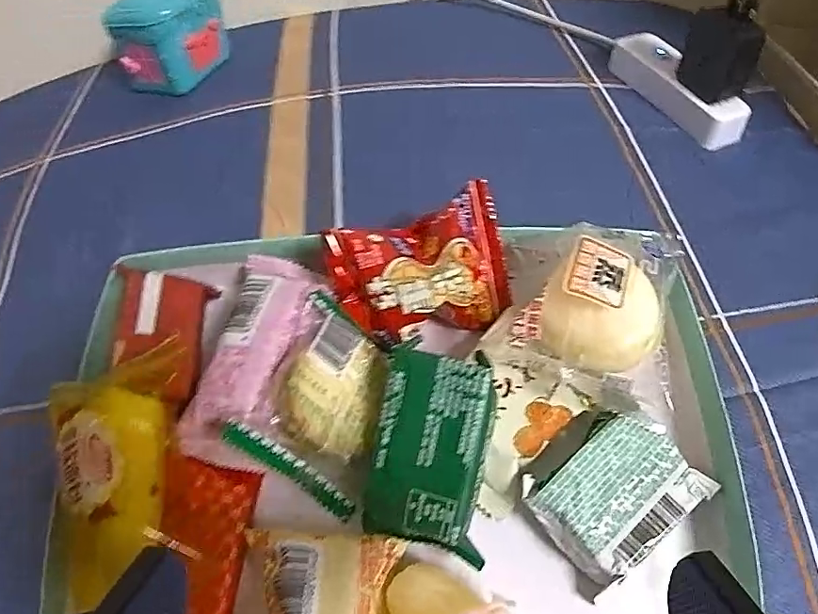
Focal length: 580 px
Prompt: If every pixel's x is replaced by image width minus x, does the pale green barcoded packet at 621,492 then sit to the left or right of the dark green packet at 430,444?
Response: left

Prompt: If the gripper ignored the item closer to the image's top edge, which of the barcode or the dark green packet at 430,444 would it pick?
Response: the barcode

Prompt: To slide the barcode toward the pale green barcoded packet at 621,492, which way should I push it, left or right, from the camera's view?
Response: right

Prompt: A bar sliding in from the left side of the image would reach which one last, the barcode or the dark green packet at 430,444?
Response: the dark green packet

